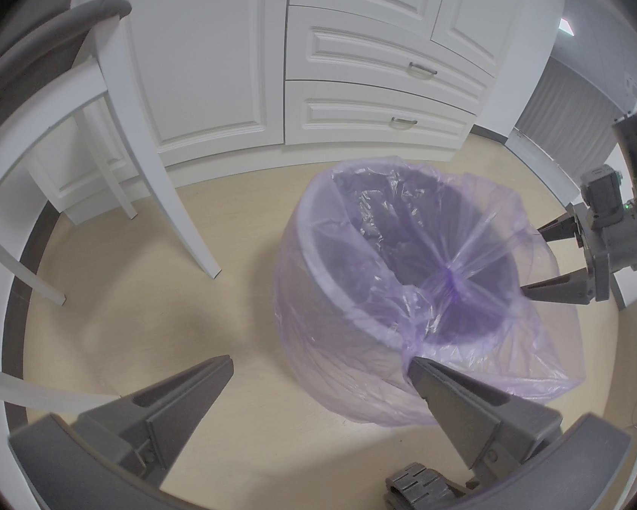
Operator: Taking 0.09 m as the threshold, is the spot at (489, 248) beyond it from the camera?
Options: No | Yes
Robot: Yes
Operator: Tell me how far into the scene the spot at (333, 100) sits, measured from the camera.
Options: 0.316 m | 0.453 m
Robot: 0.453 m
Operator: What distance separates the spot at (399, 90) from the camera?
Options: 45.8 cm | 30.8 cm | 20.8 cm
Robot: 45.8 cm
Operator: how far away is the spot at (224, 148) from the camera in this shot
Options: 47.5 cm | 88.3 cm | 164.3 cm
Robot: 47.5 cm
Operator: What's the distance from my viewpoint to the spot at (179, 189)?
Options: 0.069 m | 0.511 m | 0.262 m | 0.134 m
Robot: 0.511 m
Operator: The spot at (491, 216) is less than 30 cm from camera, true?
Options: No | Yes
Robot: Yes
